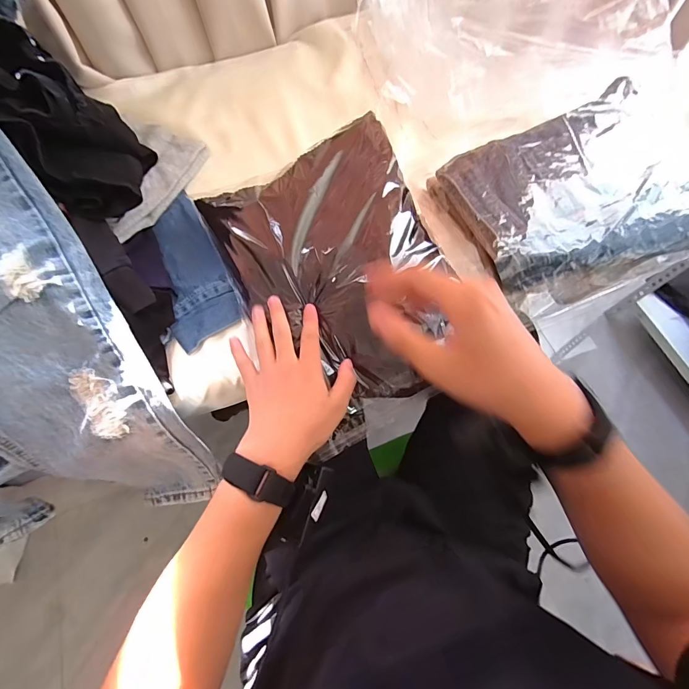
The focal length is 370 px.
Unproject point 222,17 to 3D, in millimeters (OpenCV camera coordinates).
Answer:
(-201, -540, 602)

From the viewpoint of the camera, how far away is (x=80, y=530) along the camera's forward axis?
3.522 ft

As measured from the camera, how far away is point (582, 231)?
1.402 feet

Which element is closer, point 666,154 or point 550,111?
point 666,154

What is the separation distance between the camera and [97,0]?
528 millimetres

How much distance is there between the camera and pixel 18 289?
350 mm

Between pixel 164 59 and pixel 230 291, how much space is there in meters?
0.49

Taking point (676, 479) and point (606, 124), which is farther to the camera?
point (676, 479)

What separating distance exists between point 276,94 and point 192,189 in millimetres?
234

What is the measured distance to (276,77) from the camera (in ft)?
2.10

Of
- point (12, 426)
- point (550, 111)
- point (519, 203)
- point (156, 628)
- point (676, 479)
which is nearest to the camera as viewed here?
point (156, 628)

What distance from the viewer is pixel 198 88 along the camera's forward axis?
0.63 m

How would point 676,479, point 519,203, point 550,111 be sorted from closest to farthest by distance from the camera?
1. point 519,203
2. point 550,111
3. point 676,479

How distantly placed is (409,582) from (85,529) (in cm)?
113.5

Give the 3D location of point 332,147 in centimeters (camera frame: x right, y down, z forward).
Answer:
(-1.5, -24.8, 46.0)

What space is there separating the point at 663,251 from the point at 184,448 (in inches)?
23.88

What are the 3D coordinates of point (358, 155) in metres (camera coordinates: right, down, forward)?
(0.016, -0.223, 0.430)

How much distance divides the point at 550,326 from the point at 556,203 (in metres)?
0.91

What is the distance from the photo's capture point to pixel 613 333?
121.1 centimetres

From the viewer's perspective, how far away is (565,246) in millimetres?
417

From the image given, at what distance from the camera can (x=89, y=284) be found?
14.79 inches

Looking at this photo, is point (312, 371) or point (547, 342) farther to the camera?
point (547, 342)

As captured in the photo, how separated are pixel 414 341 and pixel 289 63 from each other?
65.9 centimetres
